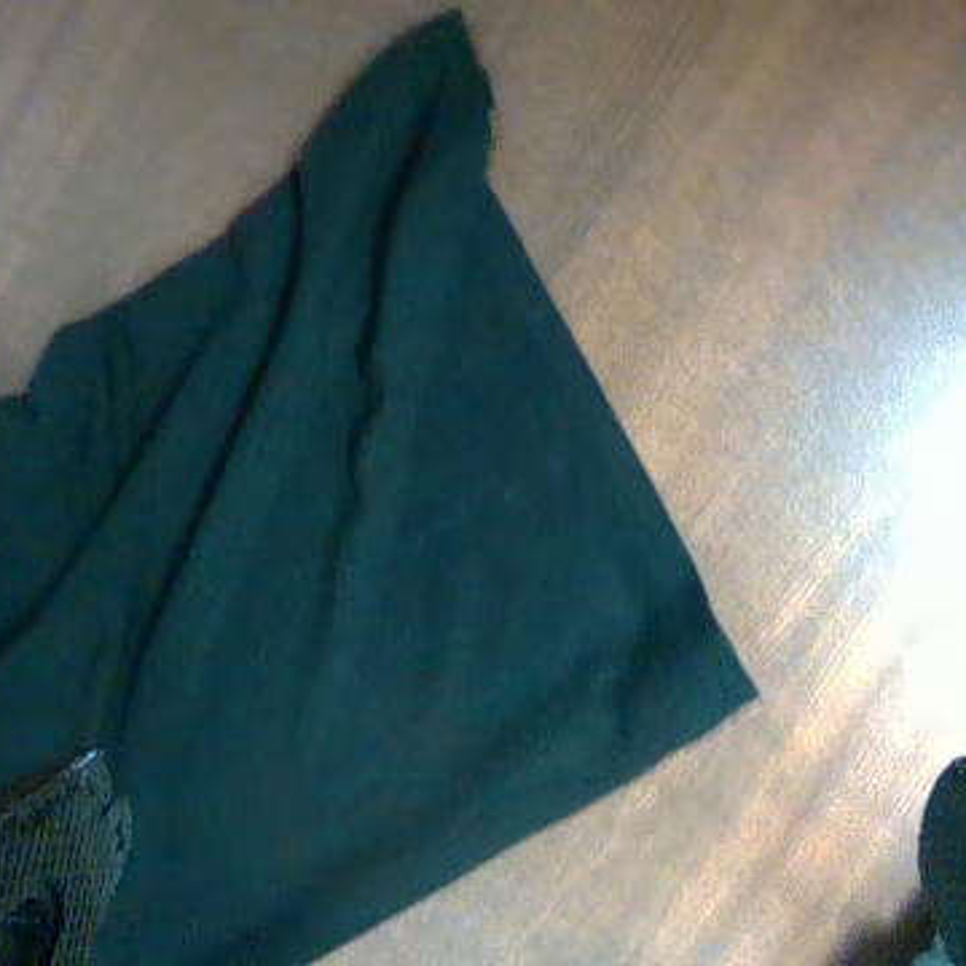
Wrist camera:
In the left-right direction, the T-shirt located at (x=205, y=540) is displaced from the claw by 6.9 inches to the left.
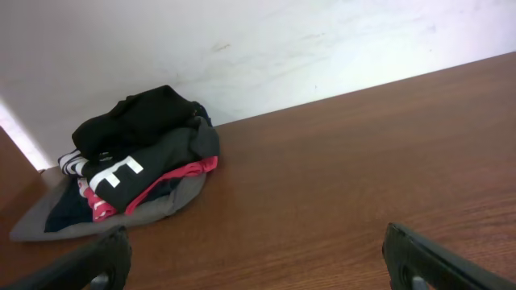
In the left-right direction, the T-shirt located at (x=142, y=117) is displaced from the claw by 6.8 inches to the left.
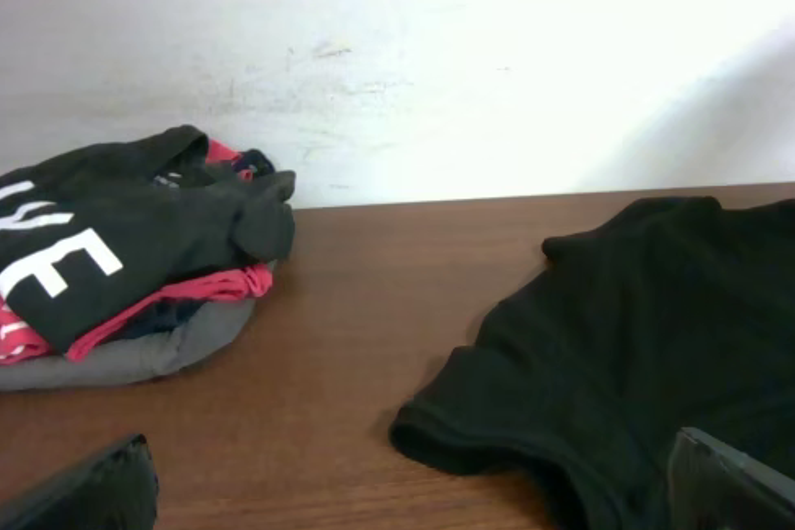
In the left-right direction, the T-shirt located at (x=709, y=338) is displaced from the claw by 8.3 inches to the right.
